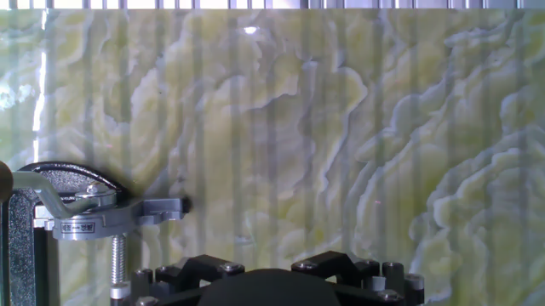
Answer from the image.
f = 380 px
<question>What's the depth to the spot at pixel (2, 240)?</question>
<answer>41.2 centimeters</answer>
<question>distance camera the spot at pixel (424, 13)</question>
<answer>43.2 centimeters</answer>
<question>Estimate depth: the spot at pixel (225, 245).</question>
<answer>42.7 centimeters</answer>
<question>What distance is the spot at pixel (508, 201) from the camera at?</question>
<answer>43.2 centimeters</answer>
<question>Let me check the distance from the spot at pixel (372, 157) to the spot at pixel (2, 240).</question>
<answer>41.0 centimeters</answer>
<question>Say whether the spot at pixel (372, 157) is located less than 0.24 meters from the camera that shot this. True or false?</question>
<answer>false</answer>
